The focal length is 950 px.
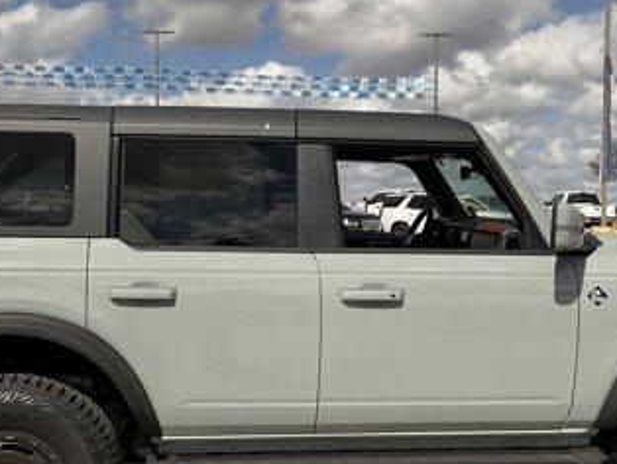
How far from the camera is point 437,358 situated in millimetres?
3778

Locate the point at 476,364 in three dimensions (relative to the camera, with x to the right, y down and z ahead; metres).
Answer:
(0.68, 0.54, 3.81)

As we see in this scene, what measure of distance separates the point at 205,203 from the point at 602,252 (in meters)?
1.68

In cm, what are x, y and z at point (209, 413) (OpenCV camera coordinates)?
(-39, 72, 372)

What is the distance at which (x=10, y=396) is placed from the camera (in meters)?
3.55

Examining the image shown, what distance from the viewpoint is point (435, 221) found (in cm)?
459

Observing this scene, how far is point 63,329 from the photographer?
3607mm

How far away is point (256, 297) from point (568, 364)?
132 centimetres

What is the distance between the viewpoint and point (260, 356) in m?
3.70

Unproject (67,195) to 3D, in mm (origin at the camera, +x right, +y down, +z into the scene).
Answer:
(-944, -141, 3744)

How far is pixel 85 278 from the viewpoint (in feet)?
11.9

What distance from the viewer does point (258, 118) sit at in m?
3.92

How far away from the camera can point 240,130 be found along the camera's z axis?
12.7 feet

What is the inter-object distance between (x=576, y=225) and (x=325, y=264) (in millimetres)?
1009

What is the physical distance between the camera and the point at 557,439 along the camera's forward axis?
3.95 metres

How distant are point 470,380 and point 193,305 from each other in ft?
3.79

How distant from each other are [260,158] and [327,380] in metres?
0.94

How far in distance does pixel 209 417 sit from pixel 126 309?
1.76 feet
